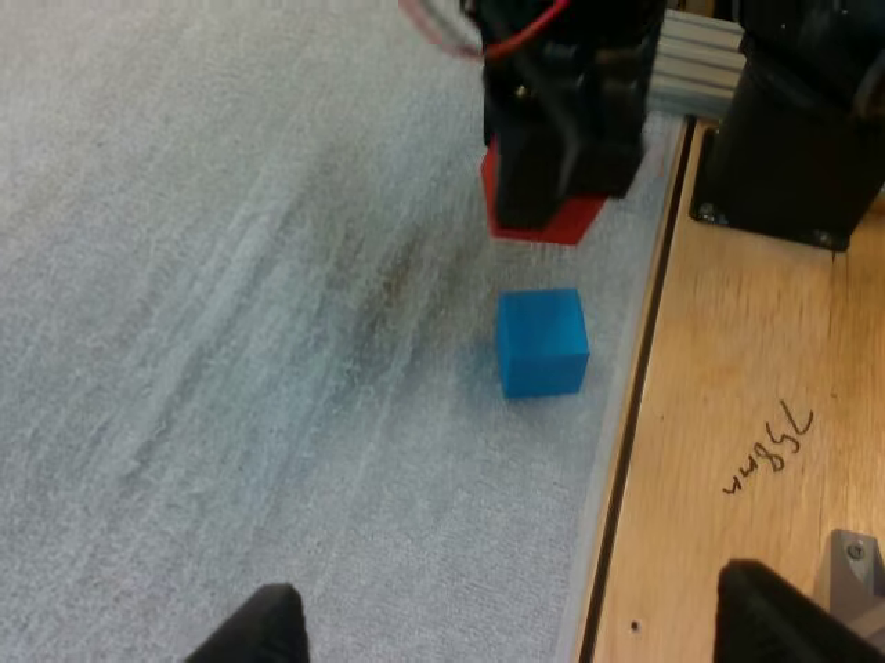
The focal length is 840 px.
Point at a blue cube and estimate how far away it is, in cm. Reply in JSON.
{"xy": [542, 332], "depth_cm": 41.4}
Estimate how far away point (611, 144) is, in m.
0.26
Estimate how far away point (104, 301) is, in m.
0.47
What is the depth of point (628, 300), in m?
0.48
